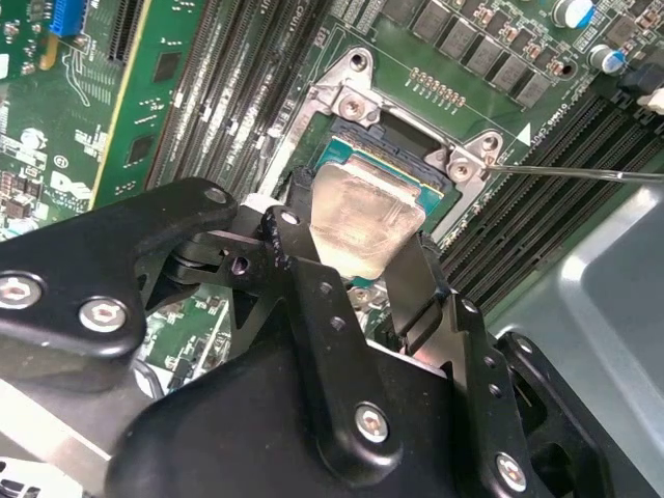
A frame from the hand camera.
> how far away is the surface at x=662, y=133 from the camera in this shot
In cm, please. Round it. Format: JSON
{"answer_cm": 14}
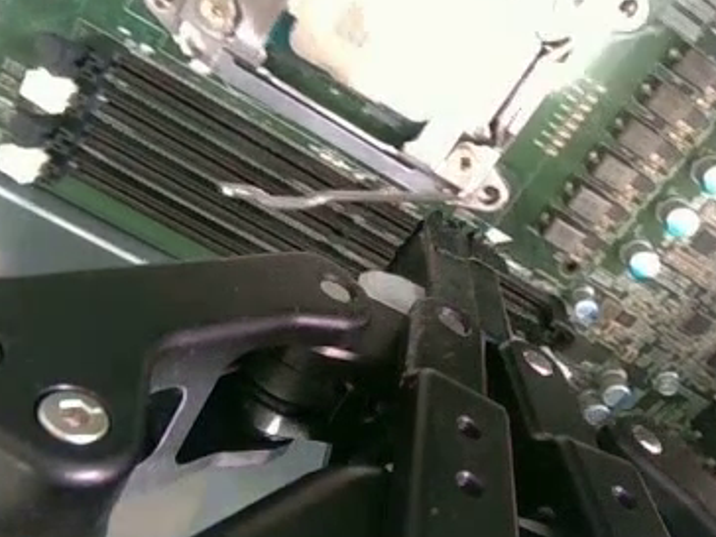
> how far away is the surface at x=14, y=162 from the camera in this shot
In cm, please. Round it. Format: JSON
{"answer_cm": 19}
